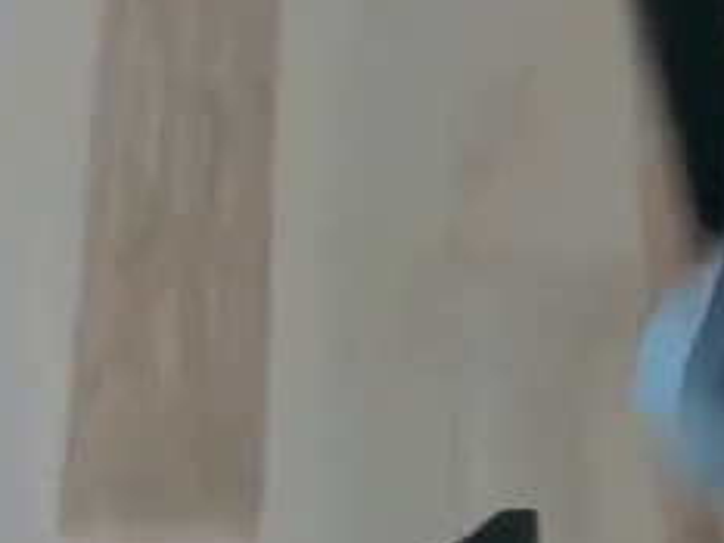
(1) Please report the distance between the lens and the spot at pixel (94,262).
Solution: The camera is 26.1 cm from the spot at pixel (94,262).
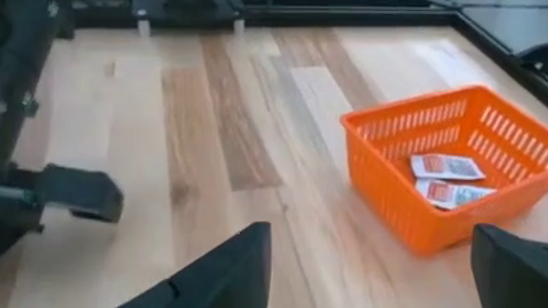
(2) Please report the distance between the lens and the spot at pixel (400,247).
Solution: The camera is 30.6 cm from the spot at pixel (400,247).
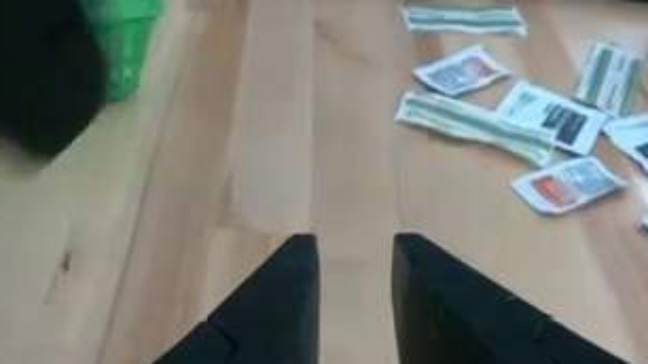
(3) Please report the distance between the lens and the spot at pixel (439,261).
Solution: The camera is 9.6 cm from the spot at pixel (439,261).
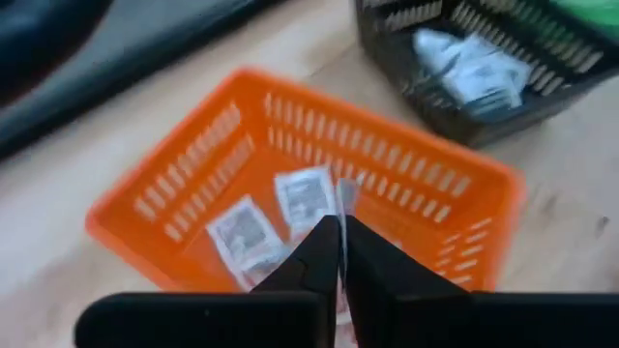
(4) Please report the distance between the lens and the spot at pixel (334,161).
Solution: The camera is 18.8 cm from the spot at pixel (334,161).
